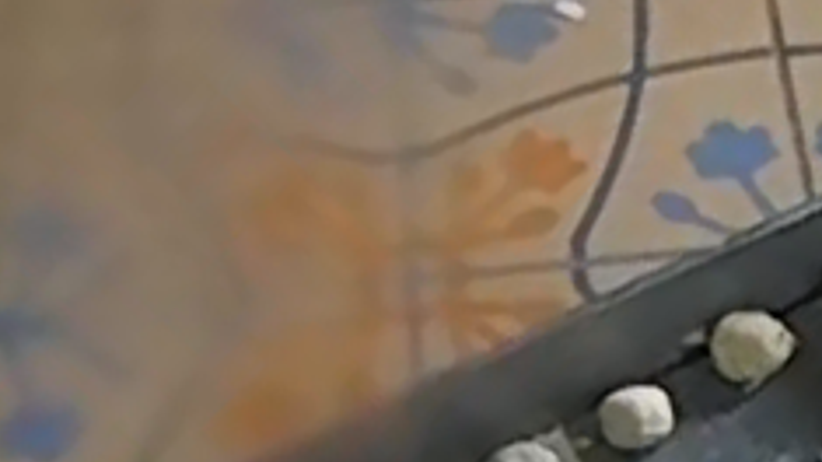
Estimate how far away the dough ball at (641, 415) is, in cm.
77.8
